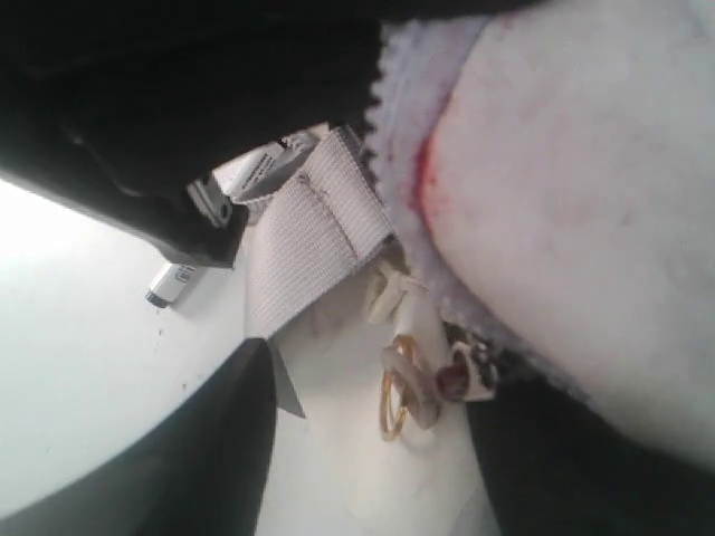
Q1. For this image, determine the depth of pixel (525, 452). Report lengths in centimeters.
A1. about 8.4 centimeters

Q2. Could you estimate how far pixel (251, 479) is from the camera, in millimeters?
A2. about 100 millimeters

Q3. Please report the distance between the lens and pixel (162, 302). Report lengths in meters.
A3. about 0.302 meters

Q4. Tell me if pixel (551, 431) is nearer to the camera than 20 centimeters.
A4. yes

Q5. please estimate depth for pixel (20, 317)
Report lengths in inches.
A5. about 13.1 inches

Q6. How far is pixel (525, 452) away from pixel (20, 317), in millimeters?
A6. about 336 millimeters

